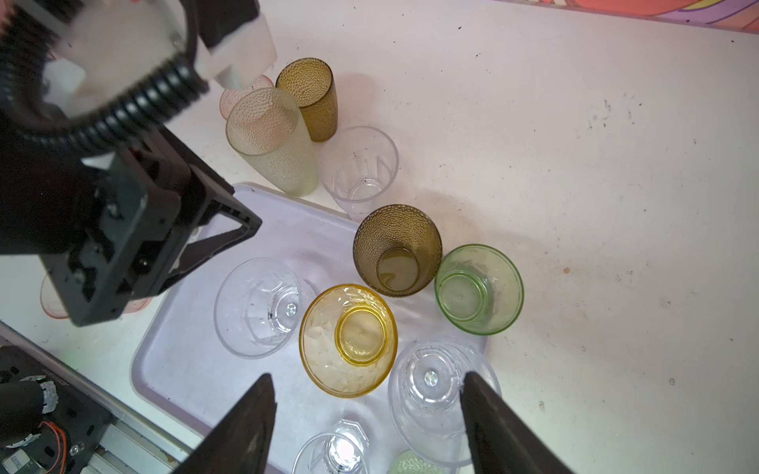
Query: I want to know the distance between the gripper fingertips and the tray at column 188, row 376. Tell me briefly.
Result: Distance from the fingertips to the tray: 12.7 in.
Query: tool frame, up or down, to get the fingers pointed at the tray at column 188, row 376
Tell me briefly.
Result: It's down.
